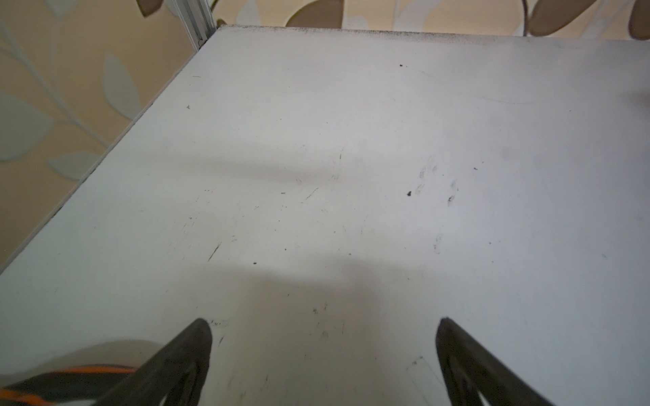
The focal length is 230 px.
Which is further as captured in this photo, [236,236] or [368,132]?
[368,132]

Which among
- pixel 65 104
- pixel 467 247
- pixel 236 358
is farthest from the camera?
pixel 65 104

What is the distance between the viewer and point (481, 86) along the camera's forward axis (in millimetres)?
254

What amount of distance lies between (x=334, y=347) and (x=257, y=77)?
284 mm

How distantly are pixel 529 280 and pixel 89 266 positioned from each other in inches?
11.76

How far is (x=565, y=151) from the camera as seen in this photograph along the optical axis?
0.657 ft

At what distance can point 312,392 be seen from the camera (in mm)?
120

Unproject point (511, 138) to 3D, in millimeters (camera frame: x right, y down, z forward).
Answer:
(173, -55, 211)

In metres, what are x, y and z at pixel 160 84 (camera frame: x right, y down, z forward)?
(-0.253, -0.171, 0.351)

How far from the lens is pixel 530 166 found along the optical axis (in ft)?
0.633

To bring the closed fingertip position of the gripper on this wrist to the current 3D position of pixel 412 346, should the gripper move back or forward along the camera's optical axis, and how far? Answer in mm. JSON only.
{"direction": "forward", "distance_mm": 35}

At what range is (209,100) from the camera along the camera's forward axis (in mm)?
260

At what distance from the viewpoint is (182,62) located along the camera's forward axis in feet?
1.266

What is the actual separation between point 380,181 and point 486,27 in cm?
33.2

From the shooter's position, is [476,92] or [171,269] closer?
[171,269]

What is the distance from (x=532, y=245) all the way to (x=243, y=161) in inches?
9.14

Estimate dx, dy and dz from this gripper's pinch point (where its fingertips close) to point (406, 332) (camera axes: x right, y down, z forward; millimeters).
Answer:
(48, 20, 38)

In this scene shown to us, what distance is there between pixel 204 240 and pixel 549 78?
389 millimetres

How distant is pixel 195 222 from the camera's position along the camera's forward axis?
0.177m

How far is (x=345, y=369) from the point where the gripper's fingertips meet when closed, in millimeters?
48

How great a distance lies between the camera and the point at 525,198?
0.177 metres

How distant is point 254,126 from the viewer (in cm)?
23.3

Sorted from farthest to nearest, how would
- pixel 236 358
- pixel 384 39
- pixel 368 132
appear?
1. pixel 384 39
2. pixel 368 132
3. pixel 236 358

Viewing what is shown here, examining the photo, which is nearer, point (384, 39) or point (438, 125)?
point (438, 125)

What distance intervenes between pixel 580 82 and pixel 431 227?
0.866ft

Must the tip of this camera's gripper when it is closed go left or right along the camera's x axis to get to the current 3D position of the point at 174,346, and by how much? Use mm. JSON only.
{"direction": "left", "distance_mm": 49}

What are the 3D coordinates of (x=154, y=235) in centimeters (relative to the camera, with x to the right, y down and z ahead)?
(-12.9, 2.4, 17.2)
